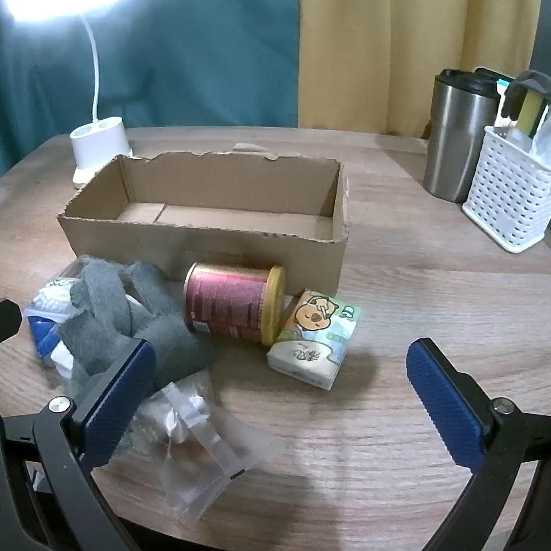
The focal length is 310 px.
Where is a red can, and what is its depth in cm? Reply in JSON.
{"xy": [233, 301], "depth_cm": 19.4}
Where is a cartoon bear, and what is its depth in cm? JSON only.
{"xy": [314, 314], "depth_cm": 21.4}
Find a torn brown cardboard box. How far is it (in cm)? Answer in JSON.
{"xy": [169, 210], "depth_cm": 34.1}
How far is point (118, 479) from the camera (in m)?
0.139
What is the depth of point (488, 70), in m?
0.353
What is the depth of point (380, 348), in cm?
21.9
